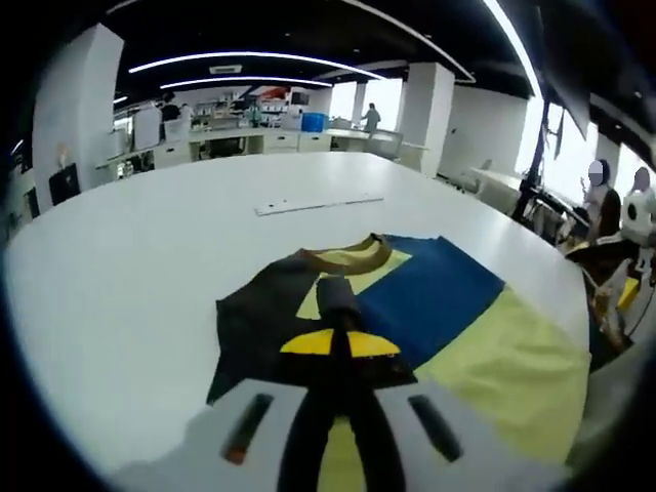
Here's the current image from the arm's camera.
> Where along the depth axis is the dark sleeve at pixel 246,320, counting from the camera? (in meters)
0.176 meters
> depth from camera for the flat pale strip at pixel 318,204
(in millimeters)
427 millimeters
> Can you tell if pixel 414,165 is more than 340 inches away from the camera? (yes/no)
no
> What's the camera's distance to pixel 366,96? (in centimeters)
512.5 centimeters
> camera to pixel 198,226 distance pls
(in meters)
0.314 meters
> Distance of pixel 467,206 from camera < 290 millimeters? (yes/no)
no
